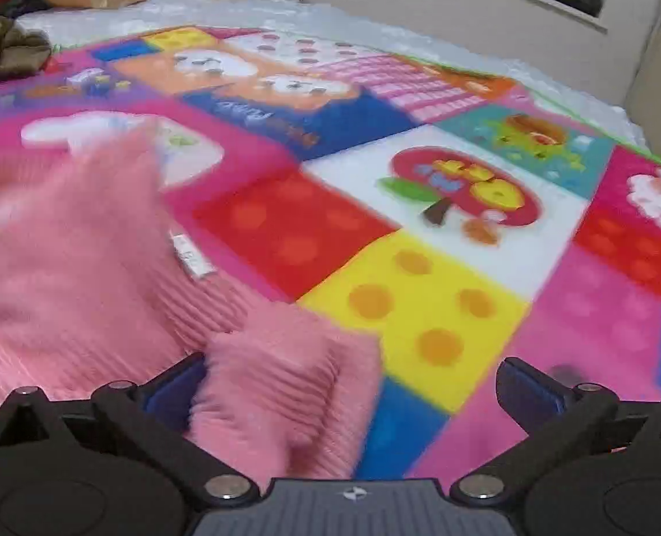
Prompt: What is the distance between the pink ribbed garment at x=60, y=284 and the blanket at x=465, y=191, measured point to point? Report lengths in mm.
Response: About 288 mm apart.

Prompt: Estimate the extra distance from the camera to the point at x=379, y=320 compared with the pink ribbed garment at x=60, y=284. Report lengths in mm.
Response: 79 mm more distance.

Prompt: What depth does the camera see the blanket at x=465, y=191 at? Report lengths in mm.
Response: Depth: 325 mm.

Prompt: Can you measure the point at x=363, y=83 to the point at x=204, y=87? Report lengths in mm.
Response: roughly 190 mm

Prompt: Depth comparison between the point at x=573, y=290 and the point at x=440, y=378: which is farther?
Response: It would be the point at x=573, y=290.

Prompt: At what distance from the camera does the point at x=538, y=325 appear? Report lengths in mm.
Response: It's 219 mm away.

